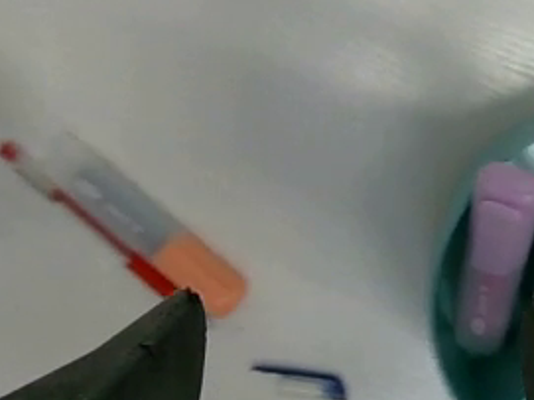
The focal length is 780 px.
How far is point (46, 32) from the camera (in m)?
0.37
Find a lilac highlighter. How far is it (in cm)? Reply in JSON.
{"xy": [509, 196], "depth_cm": 26.2}
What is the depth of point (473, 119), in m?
0.37
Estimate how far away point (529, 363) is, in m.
0.14
